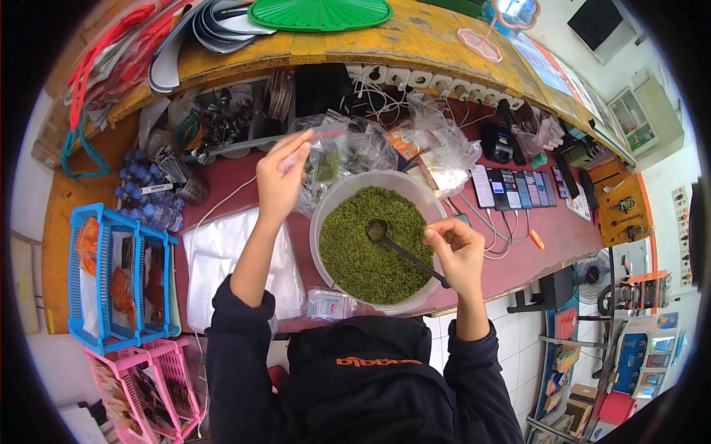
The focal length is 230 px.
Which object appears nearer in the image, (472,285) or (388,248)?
(472,285)

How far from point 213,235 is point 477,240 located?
61.8 centimetres

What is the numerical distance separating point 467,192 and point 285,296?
0.64 m

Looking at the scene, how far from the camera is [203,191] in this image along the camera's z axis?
1.831 ft

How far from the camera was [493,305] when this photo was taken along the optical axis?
58.56 inches

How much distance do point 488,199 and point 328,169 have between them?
629mm

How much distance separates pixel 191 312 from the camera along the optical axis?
475 mm

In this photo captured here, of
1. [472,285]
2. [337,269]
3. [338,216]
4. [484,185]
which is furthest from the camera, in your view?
[484,185]

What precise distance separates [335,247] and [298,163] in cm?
17.9

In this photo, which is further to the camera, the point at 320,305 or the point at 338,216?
the point at 320,305

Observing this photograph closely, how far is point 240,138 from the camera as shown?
1.867ft

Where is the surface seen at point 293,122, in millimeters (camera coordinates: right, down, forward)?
(-176, -296, 537)

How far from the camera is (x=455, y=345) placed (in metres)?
0.34

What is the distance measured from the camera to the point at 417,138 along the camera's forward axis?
0.61 meters

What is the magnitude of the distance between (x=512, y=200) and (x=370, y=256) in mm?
665

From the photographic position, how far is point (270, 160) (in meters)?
0.25

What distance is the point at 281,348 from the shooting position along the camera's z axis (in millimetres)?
547

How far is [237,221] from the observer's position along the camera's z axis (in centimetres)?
55.6

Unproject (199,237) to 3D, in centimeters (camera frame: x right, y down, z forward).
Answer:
(-45.0, 1.0, 52.3)

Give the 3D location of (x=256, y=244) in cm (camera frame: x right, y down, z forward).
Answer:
(-13.0, 1.4, 26.5)

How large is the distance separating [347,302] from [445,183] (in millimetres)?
408

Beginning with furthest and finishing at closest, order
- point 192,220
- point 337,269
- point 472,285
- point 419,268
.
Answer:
point 192,220
point 419,268
point 337,269
point 472,285
